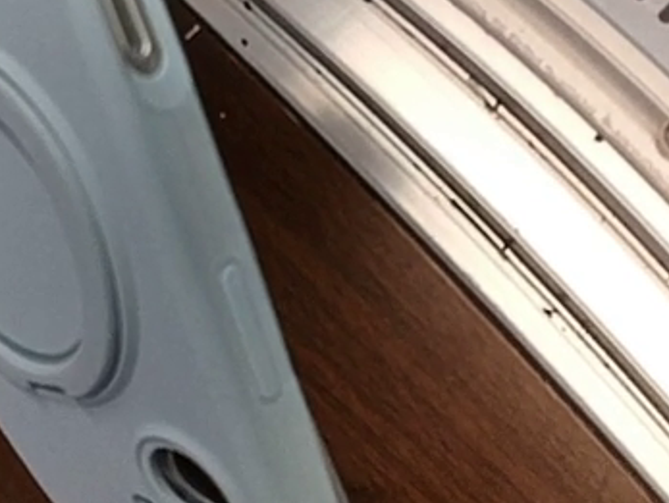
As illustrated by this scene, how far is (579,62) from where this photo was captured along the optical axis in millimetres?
178

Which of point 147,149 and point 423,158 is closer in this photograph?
point 147,149

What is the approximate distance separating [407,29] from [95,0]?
0.146 m

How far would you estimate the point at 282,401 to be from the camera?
0.261ft

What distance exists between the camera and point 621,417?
164 mm

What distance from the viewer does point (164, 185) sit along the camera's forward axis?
65mm

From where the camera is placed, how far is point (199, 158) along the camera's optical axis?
0.221 ft

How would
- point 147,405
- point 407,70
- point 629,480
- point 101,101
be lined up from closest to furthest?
point 101,101 < point 147,405 < point 629,480 < point 407,70

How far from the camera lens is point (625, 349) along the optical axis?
166mm

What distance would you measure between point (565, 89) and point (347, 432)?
11.6 cm

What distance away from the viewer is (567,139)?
0.177m

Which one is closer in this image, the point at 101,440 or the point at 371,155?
the point at 101,440

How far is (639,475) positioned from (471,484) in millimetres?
48

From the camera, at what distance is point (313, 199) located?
18.7 cm

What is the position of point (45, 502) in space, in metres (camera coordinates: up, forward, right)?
(-0.083, 0.187, -0.093)

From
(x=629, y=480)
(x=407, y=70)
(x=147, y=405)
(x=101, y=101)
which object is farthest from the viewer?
(x=407, y=70)

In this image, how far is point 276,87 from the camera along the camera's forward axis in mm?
194

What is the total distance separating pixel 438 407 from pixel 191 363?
0.369 feet

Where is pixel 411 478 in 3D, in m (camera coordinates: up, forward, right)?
(-0.063, 0.171, 0.022)

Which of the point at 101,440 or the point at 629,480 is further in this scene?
the point at 629,480

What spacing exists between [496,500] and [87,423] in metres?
0.117

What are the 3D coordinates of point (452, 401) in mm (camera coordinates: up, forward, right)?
(-41, 172, 32)
